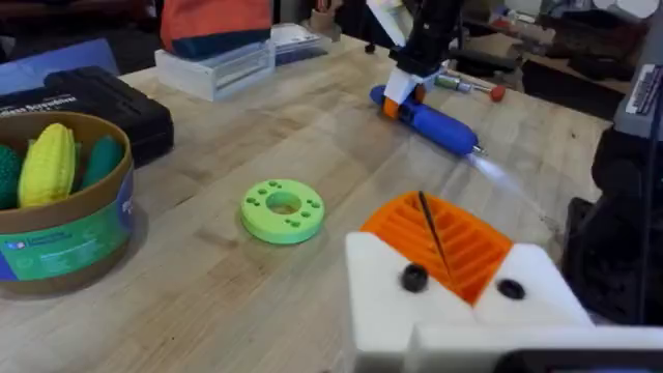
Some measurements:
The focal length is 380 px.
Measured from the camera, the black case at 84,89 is 0.451 m away.
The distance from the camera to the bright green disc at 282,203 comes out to 0.423 m.
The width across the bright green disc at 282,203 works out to 0.085 m.
